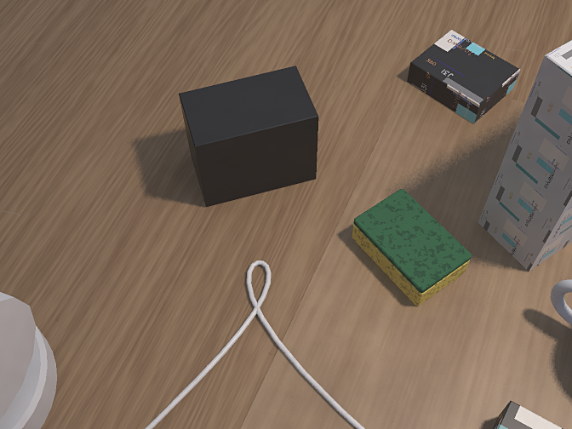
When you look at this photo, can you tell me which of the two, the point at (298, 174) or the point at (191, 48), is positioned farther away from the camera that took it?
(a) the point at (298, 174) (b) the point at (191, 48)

(b) the point at (191, 48)

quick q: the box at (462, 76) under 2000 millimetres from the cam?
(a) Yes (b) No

(a) Yes

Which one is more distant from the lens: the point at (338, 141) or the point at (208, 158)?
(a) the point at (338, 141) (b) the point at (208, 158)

(a) the point at (338, 141)

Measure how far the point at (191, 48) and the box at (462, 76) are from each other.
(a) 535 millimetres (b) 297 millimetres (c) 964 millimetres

(b) 297 millimetres

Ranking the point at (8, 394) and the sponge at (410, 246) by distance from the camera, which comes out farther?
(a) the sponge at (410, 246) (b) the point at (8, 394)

(a) the sponge at (410, 246)

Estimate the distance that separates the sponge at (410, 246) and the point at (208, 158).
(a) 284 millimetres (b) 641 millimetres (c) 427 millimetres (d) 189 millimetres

(d) 189 millimetres

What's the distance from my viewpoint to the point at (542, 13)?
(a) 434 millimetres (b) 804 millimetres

(b) 804 millimetres

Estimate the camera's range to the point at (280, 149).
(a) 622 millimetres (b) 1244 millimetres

(a) 622 millimetres

